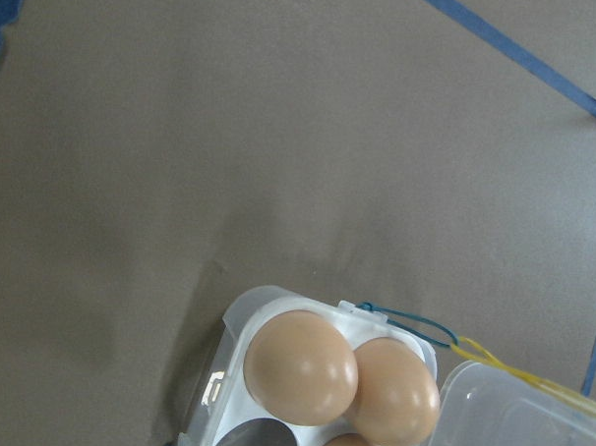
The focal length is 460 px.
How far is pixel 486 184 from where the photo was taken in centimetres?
27.0

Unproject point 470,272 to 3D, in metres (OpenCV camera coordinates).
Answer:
(0.102, 0.029, 0.271)

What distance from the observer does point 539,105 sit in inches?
11.14

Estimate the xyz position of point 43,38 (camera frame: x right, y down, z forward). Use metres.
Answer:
(-0.094, -0.068, 0.169)

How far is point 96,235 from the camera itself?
0.601ft

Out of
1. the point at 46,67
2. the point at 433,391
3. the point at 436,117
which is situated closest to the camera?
the point at 46,67

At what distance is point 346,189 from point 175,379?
12.1 cm

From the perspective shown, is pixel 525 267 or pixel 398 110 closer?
pixel 398 110

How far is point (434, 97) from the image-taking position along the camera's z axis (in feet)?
0.81

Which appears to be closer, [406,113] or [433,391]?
[433,391]

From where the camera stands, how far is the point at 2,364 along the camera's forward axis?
173 millimetres

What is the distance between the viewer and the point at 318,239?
0.23 metres

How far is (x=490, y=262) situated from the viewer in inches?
10.92

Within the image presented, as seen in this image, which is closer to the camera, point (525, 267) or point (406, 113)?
point (406, 113)

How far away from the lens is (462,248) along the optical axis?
26.7cm

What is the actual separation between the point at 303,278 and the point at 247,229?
1.51 inches

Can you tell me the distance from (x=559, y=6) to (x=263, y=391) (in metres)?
0.28

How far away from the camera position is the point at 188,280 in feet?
0.66

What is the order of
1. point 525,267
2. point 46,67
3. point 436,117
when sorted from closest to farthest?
1. point 46,67
2. point 436,117
3. point 525,267

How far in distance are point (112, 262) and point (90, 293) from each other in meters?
0.01

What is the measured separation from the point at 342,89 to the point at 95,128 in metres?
0.11

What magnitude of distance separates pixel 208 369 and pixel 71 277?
0.07 m

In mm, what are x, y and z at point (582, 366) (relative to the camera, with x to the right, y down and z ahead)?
(204, 103, 326)
